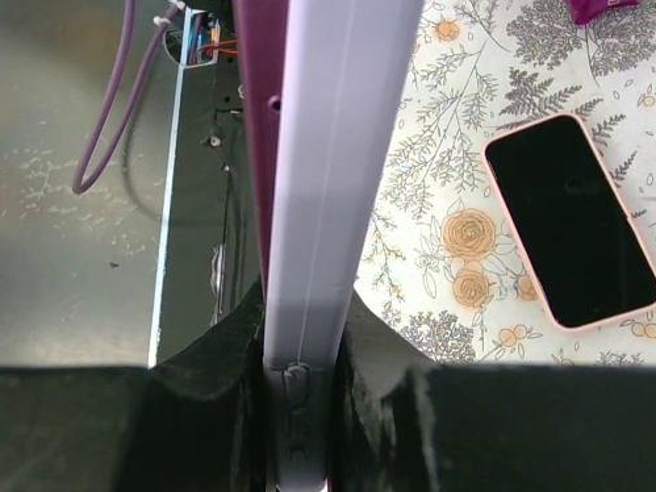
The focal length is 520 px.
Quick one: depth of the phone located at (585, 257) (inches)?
13.9 inches.

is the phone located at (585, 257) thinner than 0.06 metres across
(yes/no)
No.

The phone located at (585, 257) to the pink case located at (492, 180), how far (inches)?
3.2 inches.

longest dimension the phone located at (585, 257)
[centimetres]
14.7 centimetres.

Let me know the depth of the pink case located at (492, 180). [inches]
15.1 inches.

